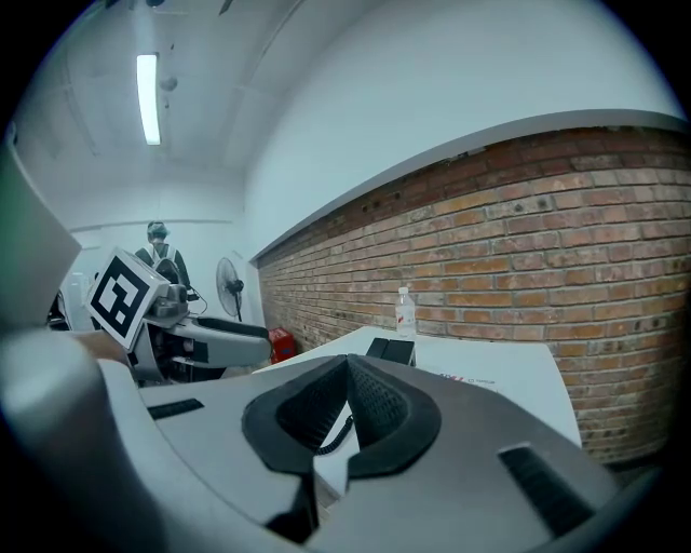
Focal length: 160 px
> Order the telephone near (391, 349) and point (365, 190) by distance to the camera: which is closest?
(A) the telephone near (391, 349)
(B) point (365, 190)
A
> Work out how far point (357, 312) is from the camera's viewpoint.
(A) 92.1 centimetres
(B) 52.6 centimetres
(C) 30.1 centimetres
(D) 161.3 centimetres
A
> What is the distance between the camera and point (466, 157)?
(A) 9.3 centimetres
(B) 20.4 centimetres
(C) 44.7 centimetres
C
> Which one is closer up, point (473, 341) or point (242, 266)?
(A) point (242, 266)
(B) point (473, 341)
B
